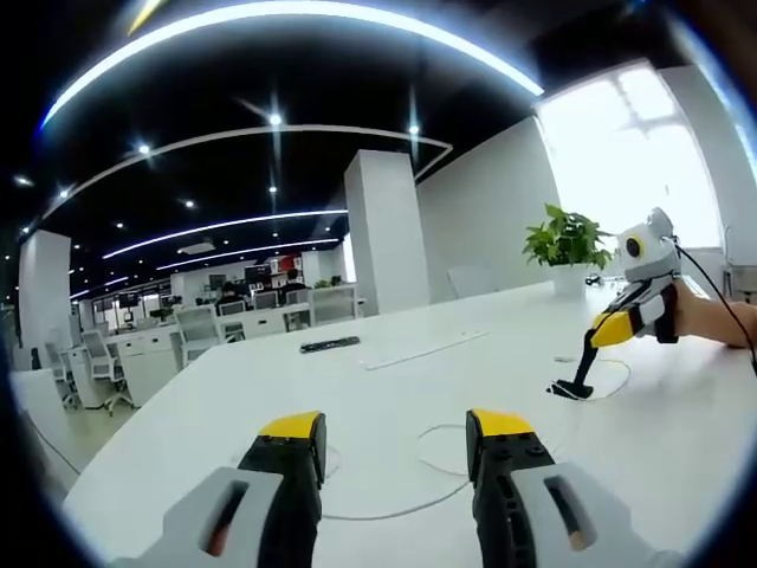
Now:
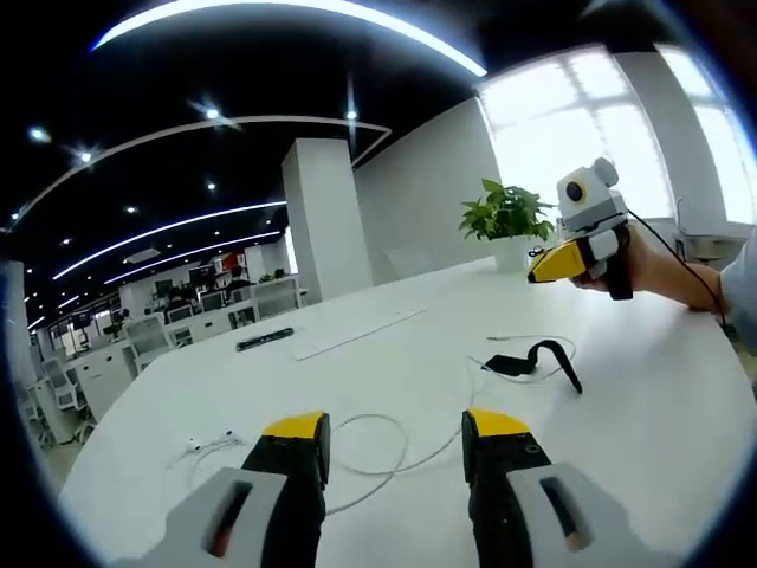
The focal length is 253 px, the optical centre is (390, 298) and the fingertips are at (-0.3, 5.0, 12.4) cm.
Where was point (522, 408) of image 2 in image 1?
[570, 428]
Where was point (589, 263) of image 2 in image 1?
[638, 327]
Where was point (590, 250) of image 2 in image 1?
[640, 317]
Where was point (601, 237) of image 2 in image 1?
[650, 303]
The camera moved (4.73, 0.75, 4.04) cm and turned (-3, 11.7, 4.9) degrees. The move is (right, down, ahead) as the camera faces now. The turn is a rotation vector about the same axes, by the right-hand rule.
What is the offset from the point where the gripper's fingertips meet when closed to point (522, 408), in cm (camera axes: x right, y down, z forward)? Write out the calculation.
Same point in image 1: (570, 428)
Lens distortion: too large to triangulate
Depth ≈ 14.5 cm
Right of the camera ≈ 9.1 cm
Down from the camera ≈ 7.6 cm
Offset = (right, down, depth) - fingertips = (9.1, 7.6, 14.5) - (-0.3, 5.0, 12.4) = (9.4, 2.6, 2.1) cm
Between the fingers? no
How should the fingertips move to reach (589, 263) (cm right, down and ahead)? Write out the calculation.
Same point in image 1: (638, 327)
Lens distortion: too large to triangulate
Depth ≈ 15.8 cm
Right of the camera ≈ 16.3 cm
Down from the camera ≈ -2.9 cm
Offset = (right, down, depth) - fingertips = (16.3, -2.9, 15.8) - (-0.3, 5.0, 12.4) = (16.6, -7.9, 3.4) cm
Between the fingers? no
